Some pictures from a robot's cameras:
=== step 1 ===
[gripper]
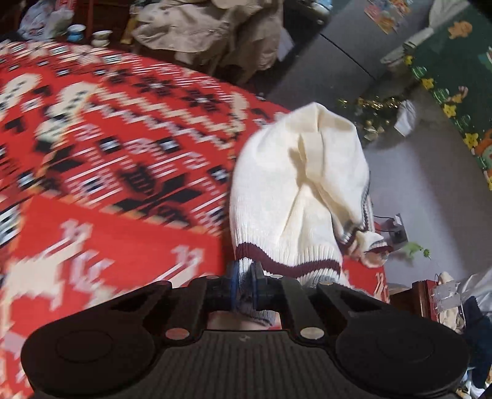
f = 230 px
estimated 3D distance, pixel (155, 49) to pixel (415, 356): 0.899m
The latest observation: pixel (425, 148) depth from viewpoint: 0.863m
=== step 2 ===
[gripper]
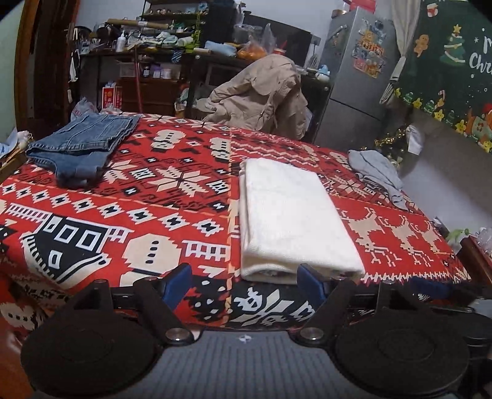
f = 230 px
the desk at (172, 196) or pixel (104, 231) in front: pixel (104, 231)
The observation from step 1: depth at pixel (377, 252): 0.324m
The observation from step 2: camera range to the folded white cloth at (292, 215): 0.271m
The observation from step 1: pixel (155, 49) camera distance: 0.592m
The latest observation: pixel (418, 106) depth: 0.952m
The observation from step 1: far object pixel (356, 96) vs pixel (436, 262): pixel (356, 96)
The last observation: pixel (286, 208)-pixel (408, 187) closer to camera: pixel (286, 208)
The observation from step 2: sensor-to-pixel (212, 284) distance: 0.219m
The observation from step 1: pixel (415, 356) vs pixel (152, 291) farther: pixel (152, 291)
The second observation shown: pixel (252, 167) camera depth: 0.330m
